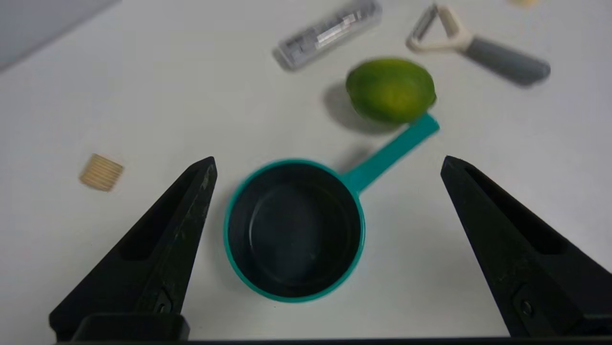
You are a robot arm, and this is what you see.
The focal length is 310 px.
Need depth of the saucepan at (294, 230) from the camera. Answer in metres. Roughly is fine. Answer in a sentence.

The camera is separated from the saucepan at (294, 230) by 0.31 metres.

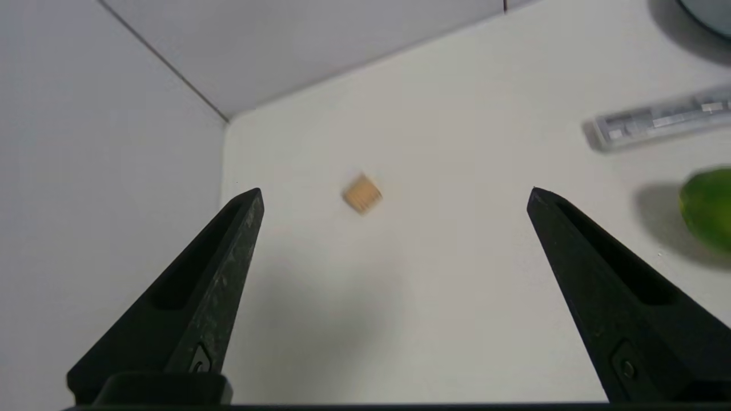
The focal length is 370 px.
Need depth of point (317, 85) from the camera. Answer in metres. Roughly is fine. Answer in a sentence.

The camera is separated from point (317, 85) by 0.51 metres.

